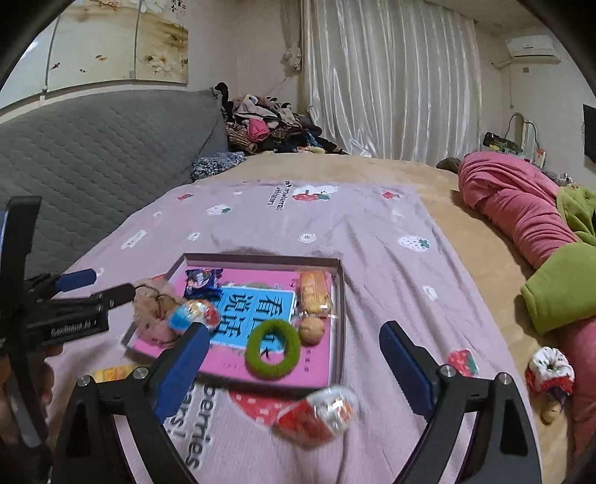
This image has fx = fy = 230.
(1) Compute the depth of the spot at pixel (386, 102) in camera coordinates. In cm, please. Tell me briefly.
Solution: 186.2cm from the camera.
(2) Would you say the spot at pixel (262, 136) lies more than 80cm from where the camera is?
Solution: Yep
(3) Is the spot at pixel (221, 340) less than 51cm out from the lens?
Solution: Yep
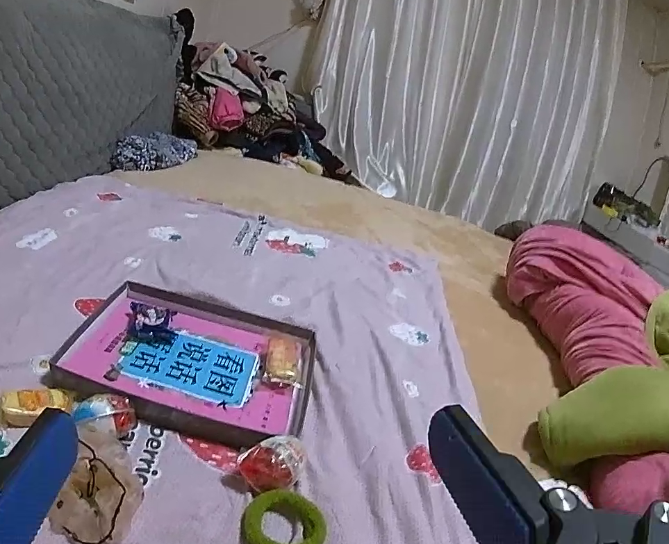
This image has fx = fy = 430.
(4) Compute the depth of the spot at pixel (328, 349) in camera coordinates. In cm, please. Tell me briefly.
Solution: 64.4cm from the camera.
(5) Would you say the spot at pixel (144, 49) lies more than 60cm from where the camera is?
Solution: Yep
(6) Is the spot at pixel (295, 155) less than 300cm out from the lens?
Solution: Yep
